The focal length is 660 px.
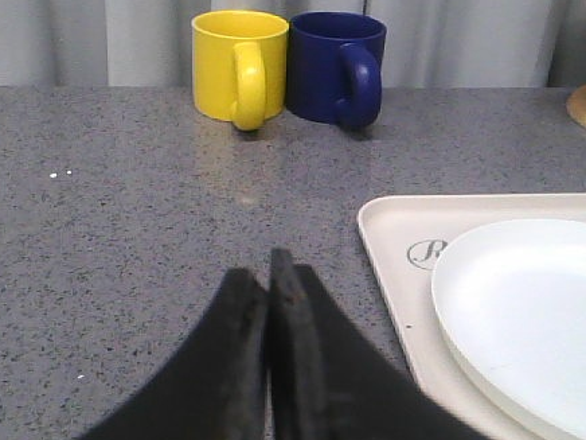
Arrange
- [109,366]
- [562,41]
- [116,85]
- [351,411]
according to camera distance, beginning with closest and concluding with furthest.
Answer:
[351,411], [109,366], [116,85], [562,41]

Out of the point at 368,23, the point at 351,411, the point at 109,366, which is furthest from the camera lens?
the point at 368,23

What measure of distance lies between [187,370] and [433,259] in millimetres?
360

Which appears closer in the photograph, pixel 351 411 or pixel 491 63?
pixel 351 411

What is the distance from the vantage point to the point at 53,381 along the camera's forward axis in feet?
1.07

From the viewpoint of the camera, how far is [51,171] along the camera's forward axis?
0.50 meters

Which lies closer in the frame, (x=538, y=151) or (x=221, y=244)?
(x=221, y=244)

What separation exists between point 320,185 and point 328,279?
11.6 cm

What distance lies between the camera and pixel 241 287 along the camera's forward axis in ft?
0.37

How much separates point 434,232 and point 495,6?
0.31 m

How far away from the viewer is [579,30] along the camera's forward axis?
69.3 centimetres

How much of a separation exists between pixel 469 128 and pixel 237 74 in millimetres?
222

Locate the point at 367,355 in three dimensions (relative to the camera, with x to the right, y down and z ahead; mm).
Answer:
(10, 17, 88)

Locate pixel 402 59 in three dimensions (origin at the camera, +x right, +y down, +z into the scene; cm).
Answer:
(11.4, -16.6, 67.7)

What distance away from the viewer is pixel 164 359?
0.34 metres

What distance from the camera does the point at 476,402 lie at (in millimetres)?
333

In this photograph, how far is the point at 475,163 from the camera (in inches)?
21.55

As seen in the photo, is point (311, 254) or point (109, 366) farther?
point (311, 254)

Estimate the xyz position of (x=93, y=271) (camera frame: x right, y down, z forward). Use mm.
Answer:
(-121, 31, 400)

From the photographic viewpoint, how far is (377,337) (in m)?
0.37

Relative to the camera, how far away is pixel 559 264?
16.82 inches

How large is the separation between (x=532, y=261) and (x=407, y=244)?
0.08 m

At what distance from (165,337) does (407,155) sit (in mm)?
281
